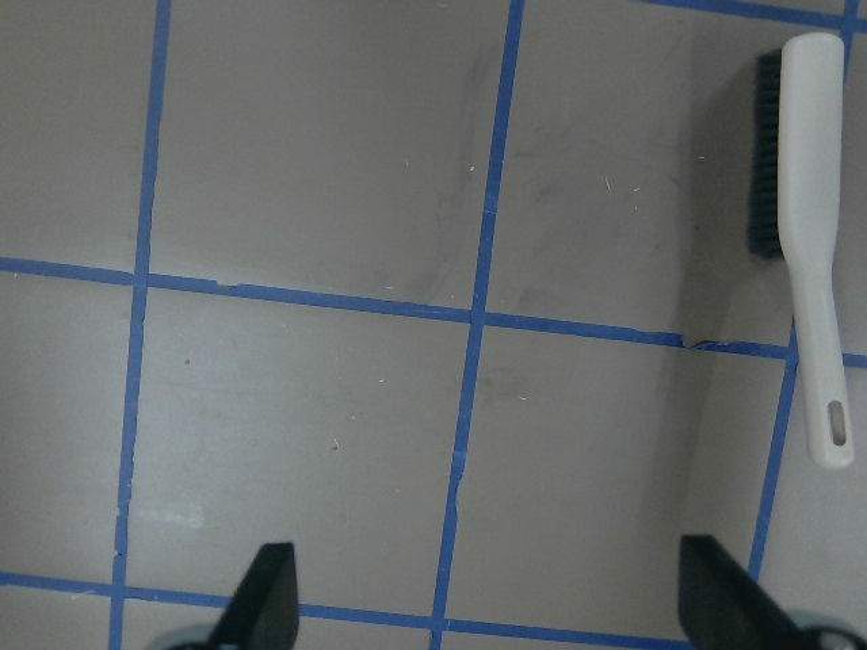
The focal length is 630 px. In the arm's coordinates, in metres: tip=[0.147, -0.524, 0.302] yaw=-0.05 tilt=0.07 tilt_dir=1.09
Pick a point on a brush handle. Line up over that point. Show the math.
Brush handle: pixel (820, 366)
Spot straight below the gripper: (444, 388)
Gap right in the picture ≈ 0.232 m
Gap up in the picture ≈ 0.020 m
Picture right, in the arm's axes = (cos(yaw), sin(yaw)) = (cos(-0.05), sin(-0.05)) = (0.999, -0.050)
Picture up, in the arm's axes = (-sin(yaw), cos(yaw)) = (0.050, 0.999)
Move = gap right × picture right + gap up × picture up = 0.232 × (0.999, -0.050) + 0.020 × (0.050, 0.999) = (0.233, 0.008) m
New position = tip + move = (0.147, -0.524) + (0.233, 0.008) = (0.380, -0.516) m
Length of the move = √(0.233² + 0.008²) = 0.233 m
Lined up already (within 0.02 m)? 0.233 ≥ 0.02, so no
